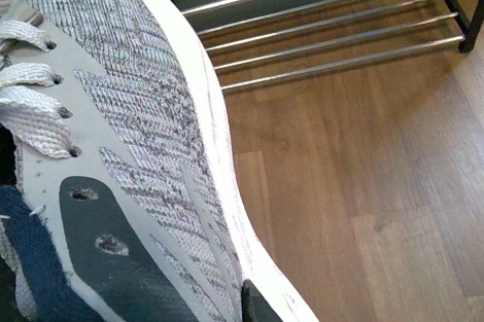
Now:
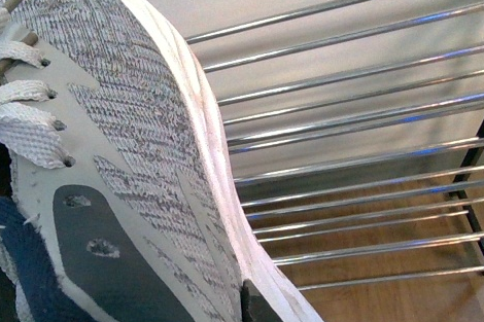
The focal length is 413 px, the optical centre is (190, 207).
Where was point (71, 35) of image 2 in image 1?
[78, 18]
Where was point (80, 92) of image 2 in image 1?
[86, 78]
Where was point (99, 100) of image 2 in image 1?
[105, 88]
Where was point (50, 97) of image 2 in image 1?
[56, 82]
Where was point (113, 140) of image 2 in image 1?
[119, 131]
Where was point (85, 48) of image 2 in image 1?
[93, 33]
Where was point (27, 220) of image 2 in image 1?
[33, 212]
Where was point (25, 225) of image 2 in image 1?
[31, 217]
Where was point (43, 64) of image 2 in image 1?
[49, 47]
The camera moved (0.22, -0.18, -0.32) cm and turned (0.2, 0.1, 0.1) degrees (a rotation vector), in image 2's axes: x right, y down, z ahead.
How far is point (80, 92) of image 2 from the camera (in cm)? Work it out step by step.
In image 1: (86, 78)
Lens distortion: small
Corrected for the turn = (86, 78) rotated by (-0.2, -0.1, -0.1) degrees = (85, 80)
Parallax in y = 80 - 92 = -12 px
Pixels from centre = 80 - 207 = -127 px
Depth = (focal length * move down - pixels from centre * move ahead) / parallax = (413 * (-0.18) - (-127) * (-0.32)) / (-12) = (-74.34 - 40.64) / (-12) = -114.98 / (-12) = 9.6 cm
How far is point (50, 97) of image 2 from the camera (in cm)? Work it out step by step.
In image 1: (56, 82)
Lens distortion: small
Corrected for the turn = (56, 82) rotated by (-0.2, -0.1, -0.1) degrees = (55, 84)
Parallax in y = 84 - 97 = -13 px
Pixels from centre = 84 - 207 = -123 px
Depth = (focal length * move down - pixels from centre * move ahead) / parallax = (413 * (-0.18) - (-123) * (-0.32)) / (-13) = (-74.34 - 39.36) / (-13) = -113.7 / (-13) = 8.7 cm
